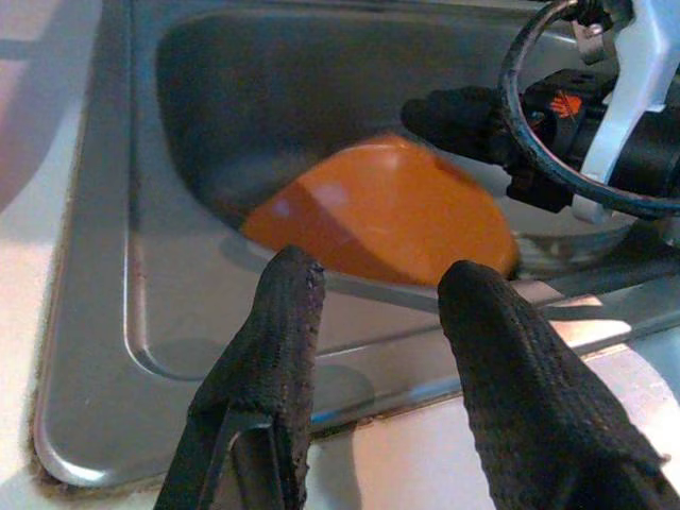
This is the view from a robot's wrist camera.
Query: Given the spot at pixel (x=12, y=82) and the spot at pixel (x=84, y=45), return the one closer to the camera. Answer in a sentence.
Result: The spot at pixel (x=12, y=82) is closer to the camera.
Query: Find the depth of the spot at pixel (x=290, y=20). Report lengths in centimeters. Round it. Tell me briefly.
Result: Somewhere near 38 cm.
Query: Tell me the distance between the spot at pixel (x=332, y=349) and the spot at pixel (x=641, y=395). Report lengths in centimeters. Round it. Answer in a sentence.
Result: That's roughly 9 cm.
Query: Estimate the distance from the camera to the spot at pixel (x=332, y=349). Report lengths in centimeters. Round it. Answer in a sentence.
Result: The spot at pixel (x=332, y=349) sits about 12 cm away.
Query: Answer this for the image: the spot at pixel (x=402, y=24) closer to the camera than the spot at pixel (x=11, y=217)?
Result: no
